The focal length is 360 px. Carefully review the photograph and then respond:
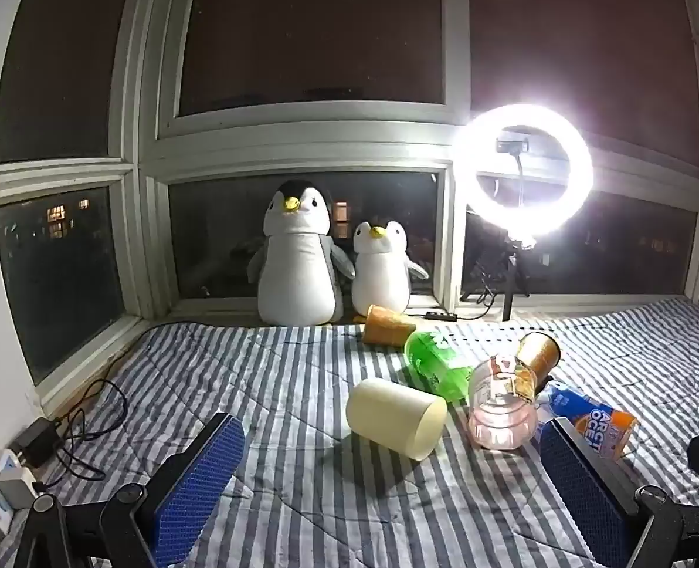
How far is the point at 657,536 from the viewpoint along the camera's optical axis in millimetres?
39

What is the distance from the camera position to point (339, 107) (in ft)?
2.289

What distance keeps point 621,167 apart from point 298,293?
33.64 inches

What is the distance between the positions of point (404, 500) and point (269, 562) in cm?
14.9

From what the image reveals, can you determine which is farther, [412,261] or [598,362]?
[412,261]

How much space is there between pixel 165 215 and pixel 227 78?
0.359 meters

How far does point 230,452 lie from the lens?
105 millimetres

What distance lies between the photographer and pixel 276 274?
2.343ft

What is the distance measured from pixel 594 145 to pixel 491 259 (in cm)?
41.9

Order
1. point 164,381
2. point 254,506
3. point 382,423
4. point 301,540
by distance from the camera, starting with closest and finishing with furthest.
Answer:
point 301,540, point 254,506, point 382,423, point 164,381

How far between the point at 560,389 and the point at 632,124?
0.835m

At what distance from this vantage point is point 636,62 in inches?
24.79

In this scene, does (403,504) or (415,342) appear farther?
(415,342)

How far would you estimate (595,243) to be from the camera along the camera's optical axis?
2.696 feet

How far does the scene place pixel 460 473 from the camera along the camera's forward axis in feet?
1.126

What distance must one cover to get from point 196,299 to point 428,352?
641 millimetres

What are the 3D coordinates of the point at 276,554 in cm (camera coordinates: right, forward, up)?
(-7.3, 25.1, -23.7)

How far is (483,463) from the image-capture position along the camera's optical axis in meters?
0.352

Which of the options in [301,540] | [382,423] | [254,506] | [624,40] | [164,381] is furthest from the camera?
[624,40]

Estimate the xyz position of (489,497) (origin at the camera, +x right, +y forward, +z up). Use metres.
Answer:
(0.139, 0.302, -0.218)

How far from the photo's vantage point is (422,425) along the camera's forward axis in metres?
0.348

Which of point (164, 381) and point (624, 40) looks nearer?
point (164, 381)

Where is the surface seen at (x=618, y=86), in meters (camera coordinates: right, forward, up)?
(0.698, 0.662, 0.558)
